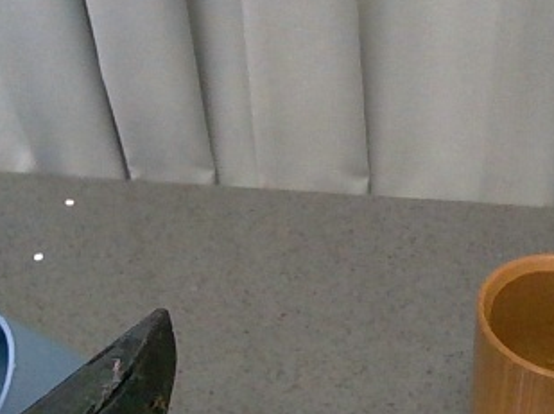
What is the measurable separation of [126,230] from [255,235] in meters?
0.109

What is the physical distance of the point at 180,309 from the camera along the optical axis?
0.537 m

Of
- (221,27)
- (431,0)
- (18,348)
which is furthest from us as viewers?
(221,27)

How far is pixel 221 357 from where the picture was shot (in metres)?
0.494

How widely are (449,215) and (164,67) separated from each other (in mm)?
268

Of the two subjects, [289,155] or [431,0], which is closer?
[431,0]

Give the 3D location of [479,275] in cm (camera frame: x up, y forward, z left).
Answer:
(-5.2, 53.0, -15.4)

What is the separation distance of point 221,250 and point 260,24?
0.181 meters

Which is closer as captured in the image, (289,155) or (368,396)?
(368,396)

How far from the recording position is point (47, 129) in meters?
0.685

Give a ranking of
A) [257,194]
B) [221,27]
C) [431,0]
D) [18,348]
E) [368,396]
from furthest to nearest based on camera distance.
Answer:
[257,194] > [221,27] > [431,0] > [368,396] > [18,348]

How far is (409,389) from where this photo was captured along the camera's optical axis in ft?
1.475

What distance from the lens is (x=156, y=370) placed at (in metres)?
0.098

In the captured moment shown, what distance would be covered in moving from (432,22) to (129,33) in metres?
0.241

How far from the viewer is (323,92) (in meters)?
0.582

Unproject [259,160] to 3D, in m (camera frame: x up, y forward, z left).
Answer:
(0.042, 0.642, 0.014)

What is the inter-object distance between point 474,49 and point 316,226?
194 millimetres

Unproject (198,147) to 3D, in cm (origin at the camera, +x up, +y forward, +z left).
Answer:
(5.4, 66.0, 6.9)

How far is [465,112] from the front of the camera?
568 mm

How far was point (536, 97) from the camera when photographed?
54.5 cm

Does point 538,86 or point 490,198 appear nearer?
point 538,86

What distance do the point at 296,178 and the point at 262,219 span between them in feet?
0.173

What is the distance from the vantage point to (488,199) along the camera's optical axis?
1.986 ft
